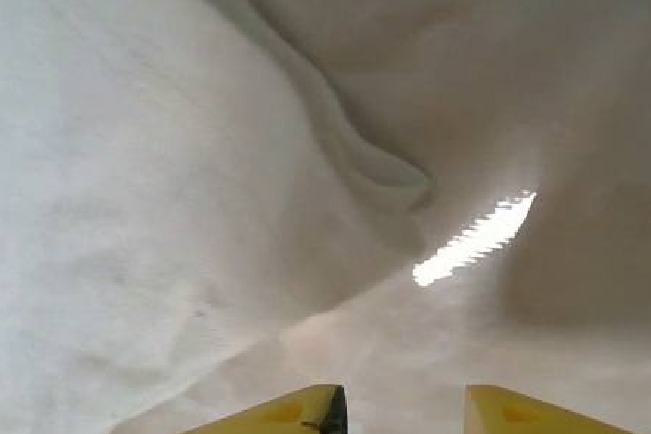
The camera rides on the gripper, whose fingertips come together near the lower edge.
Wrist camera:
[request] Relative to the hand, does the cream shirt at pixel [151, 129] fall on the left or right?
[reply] left
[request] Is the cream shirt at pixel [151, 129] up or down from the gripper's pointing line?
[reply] up
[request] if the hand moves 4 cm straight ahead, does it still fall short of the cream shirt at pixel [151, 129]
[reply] nope
